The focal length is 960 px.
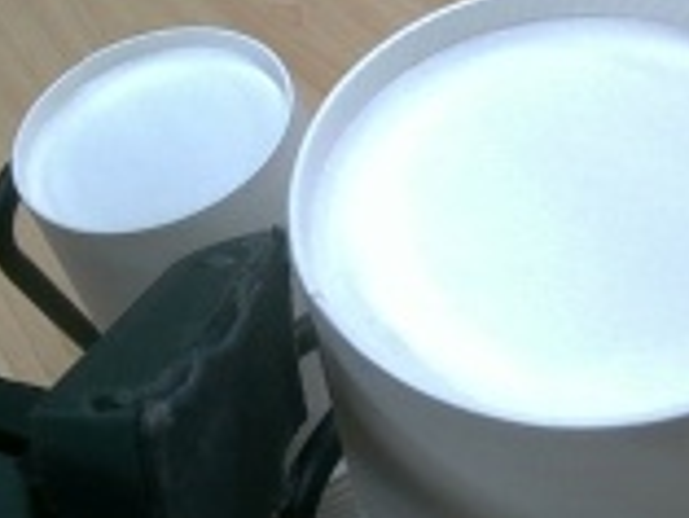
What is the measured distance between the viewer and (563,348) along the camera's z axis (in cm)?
7.9

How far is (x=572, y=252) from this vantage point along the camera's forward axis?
3.30 inches

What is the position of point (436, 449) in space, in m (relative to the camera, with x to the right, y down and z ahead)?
(0.008, 0.016, 0.079)

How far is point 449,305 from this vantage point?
0.08 meters

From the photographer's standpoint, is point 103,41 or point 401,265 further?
point 103,41

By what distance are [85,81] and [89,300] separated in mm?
45

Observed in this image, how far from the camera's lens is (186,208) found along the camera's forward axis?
17.6 cm

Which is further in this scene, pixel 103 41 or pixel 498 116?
pixel 103 41

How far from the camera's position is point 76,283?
0.633 ft

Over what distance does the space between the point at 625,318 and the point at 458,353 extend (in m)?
0.01

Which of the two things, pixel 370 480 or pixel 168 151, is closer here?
pixel 370 480

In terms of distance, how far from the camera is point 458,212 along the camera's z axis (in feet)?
0.29

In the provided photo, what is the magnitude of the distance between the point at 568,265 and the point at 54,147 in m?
0.13

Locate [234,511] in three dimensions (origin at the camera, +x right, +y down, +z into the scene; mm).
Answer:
(-9, 21, 82)

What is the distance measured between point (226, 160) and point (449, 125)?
9.3 cm

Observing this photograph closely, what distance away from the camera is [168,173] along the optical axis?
0.600 ft

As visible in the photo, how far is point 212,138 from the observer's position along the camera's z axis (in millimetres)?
187

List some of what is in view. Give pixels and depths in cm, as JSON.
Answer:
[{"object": "uppermost cup", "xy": [599, 375], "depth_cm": 7.6}]
